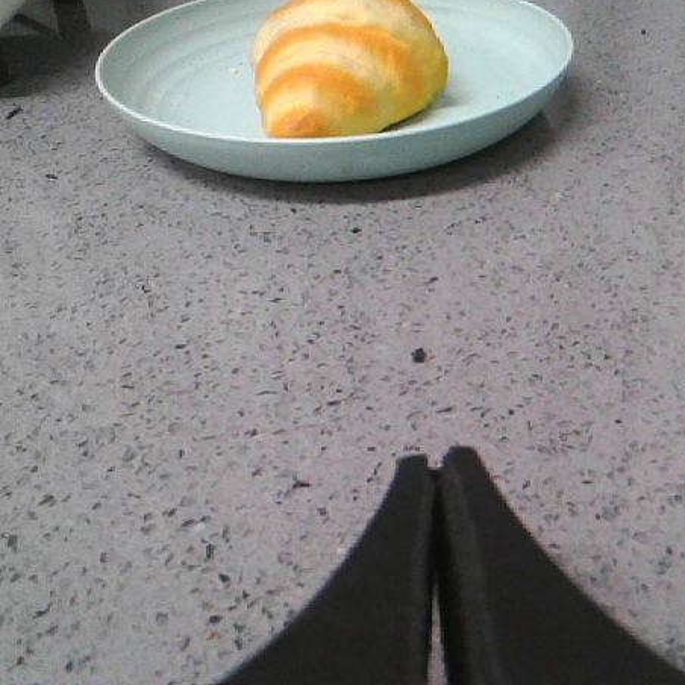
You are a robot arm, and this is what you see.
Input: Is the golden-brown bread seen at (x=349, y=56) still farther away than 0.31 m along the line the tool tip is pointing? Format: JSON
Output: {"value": false}
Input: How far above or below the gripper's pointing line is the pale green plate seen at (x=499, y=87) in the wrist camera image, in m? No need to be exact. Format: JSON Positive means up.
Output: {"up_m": 0.04}
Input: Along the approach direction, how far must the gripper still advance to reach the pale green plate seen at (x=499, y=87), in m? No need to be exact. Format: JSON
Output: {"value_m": 0.26}
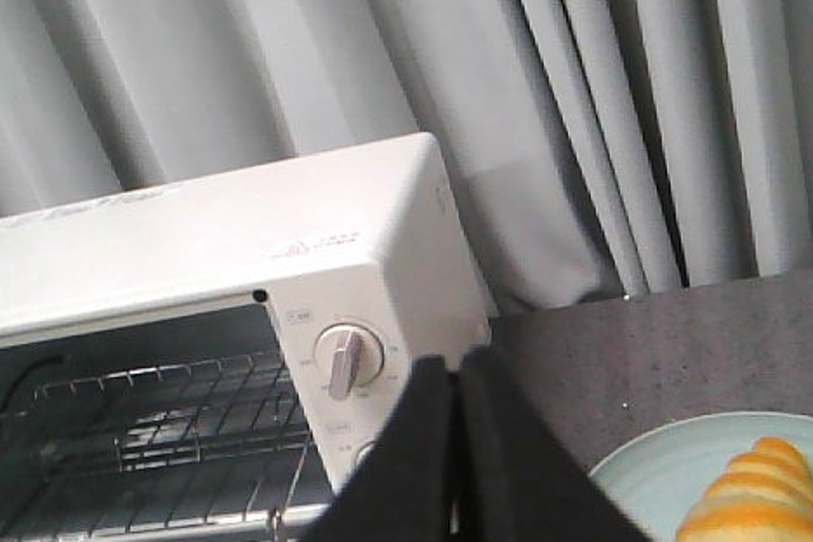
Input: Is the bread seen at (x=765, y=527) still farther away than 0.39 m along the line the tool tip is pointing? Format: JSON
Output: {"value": false}
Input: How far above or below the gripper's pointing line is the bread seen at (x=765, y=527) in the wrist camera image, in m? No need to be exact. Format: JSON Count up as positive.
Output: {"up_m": -0.22}
